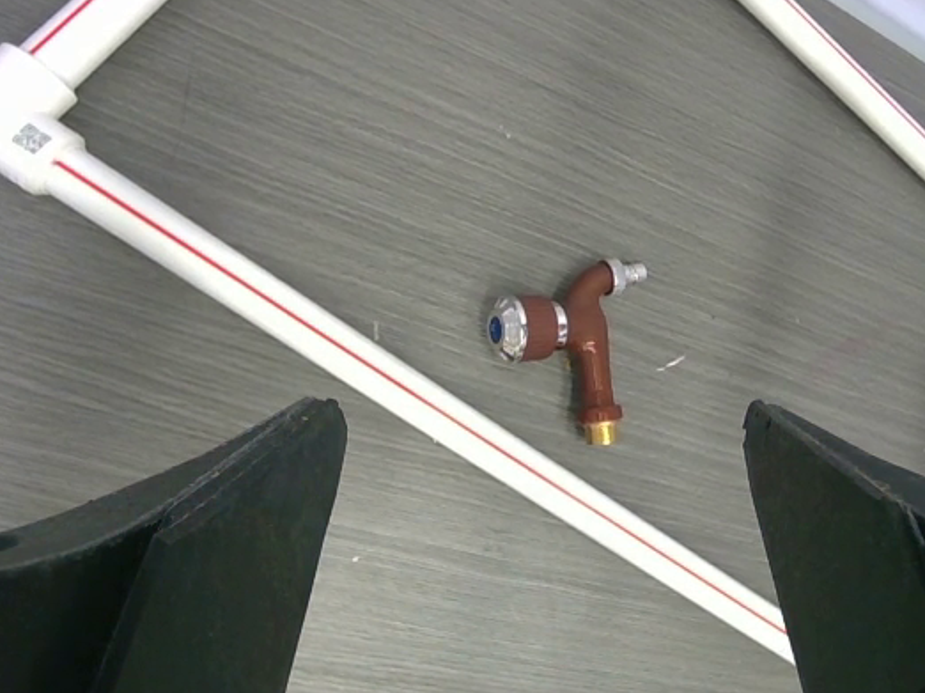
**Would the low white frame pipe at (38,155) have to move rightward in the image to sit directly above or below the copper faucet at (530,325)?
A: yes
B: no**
A

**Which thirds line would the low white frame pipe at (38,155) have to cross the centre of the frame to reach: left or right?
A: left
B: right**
B

